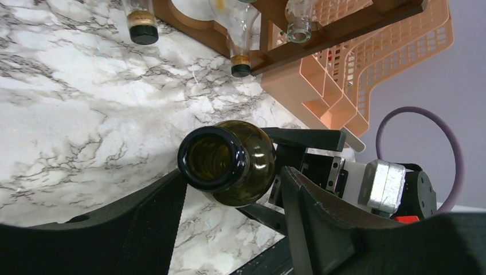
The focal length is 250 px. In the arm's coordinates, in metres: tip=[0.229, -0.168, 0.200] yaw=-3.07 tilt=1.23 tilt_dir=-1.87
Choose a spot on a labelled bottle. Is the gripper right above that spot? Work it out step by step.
Labelled bottle: at (208, 154)
Where the gripper would land: (118, 180)
Error right in the picture ≈ -0.024 m (measured parallel to the ground, though from here the point appears right of the landing spot)
Error up in the picture ≈ 0.008 m
Picture right, in the arm's axes = (cos(yaw), sin(yaw)) = (cos(-3.07), sin(-3.07)) = (-0.997, -0.072)
Picture up, in the arm's axes = (-sin(yaw), cos(yaw)) = (0.072, -0.997)
Move = error right × picture right + error up × picture up = -0.024 × (-0.997, -0.072) + 0.008 × (0.072, -0.997) = (0.025, -0.006) m
Target = tip + move = (0.229, -0.168) + (0.025, -0.006) = (0.254, -0.174) m
Length of the move = √(0.025² + (-0.006)²) = 0.026 m
Lined up (within 0.02 m)? 0.026 ≥ 0.02, so no
